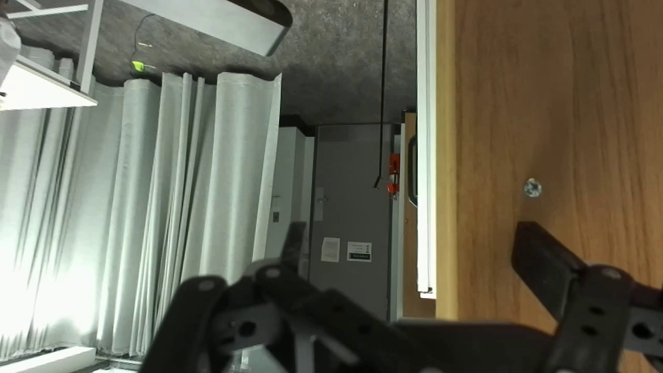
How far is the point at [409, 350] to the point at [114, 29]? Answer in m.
approximately 3.086 meters
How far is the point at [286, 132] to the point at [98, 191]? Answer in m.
approximately 1.687 meters
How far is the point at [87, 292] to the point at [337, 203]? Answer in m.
approximately 2.175 meters
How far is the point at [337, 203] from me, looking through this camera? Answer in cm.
approximately 371.9 centimeters
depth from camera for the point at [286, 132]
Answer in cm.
approximately 375.8 centimeters
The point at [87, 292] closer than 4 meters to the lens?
yes
